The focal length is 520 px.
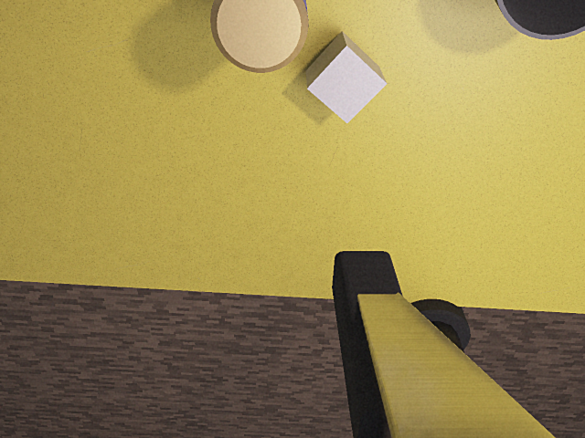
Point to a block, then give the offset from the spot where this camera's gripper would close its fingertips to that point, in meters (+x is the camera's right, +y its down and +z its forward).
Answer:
(345, 78), offset (0.062, -0.114, 0.299)

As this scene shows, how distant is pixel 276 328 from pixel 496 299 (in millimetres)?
1311

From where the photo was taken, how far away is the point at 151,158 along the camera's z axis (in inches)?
18.47

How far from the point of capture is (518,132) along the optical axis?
45.6cm

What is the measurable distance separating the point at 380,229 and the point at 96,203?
0.28 m

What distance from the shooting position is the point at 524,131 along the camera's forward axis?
45.5 cm

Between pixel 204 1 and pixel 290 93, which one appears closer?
pixel 204 1

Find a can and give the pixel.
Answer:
(260,32)

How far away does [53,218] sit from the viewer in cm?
50.5

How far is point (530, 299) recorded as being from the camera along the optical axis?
56.6 cm

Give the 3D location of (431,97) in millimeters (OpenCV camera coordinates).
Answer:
(118, -103, 438)

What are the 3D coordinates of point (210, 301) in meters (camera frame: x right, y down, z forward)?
(-0.275, 0.278, 1.739)

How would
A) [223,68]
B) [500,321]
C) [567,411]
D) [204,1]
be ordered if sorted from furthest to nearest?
1. [567,411]
2. [500,321]
3. [223,68]
4. [204,1]

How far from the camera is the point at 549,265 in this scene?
539 millimetres

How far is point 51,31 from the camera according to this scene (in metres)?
0.41

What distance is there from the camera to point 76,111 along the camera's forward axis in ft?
1.46

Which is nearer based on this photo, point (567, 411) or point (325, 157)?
point (325, 157)

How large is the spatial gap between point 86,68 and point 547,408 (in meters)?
2.20

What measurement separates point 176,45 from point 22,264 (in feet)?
0.96
